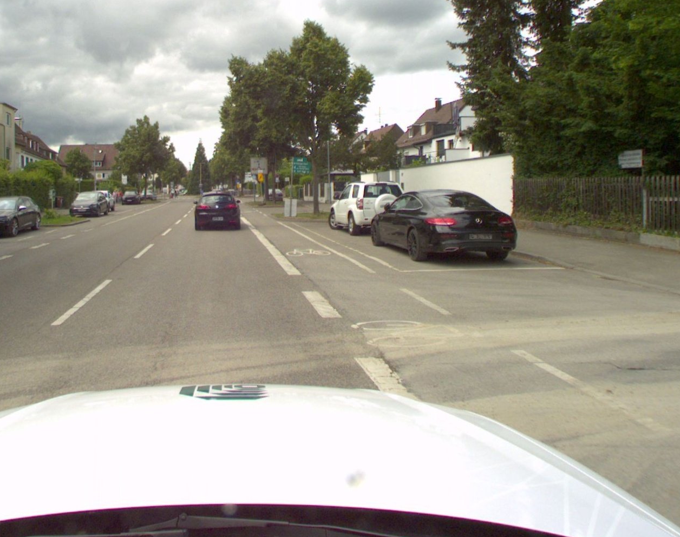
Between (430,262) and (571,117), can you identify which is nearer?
(430,262)

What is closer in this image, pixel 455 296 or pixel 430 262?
pixel 455 296

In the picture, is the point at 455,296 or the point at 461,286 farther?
the point at 461,286

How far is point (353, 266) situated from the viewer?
10.4 meters

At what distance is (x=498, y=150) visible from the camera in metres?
21.7

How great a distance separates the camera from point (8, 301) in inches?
264

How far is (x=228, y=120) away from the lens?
1651 inches

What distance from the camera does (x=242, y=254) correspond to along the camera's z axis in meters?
12.1

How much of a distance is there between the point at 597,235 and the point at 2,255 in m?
14.4

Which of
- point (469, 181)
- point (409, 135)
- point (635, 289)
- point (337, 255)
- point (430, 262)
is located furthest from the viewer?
point (409, 135)

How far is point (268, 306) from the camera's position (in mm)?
6913

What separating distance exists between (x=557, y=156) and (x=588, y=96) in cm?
273

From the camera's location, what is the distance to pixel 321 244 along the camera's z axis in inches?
551

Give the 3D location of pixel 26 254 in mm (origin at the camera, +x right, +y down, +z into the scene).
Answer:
(-7737, -209, 11738)

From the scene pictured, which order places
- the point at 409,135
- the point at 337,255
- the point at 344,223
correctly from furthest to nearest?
the point at 409,135, the point at 344,223, the point at 337,255

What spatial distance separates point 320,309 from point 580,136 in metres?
9.68

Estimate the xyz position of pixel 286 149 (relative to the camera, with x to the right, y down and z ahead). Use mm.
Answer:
(-4707, -10017, 44312)

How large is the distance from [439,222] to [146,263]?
581 cm

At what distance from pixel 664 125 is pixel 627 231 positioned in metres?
2.29

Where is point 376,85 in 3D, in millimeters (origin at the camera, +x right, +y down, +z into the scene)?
(1442, -7719, 22597)

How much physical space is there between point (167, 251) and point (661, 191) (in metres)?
10.7

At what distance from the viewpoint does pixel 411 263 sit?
10768mm

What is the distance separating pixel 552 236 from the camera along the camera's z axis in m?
14.6
